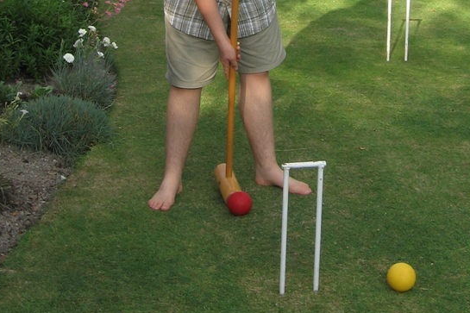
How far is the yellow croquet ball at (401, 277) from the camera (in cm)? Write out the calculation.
Opposite edges: (386, 277), (416, 277)
Real size: about 11.7 cm
Size in the image = 416 - 386 = 30 px
Focal length: about 1030 px
Distance from the camera = focal length * real size / size in the image = 1030 * 11.7 / 30 = 401.7 cm
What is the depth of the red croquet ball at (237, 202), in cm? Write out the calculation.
Opposite edges: (225, 203), (252, 203)
Real size: about 11.5 cm
Size in the image = 252 - 225 = 27 px
Distance from the camera = focal length * real size / size in the image = 1030 * 11.5 / 27 = 438.7 cm
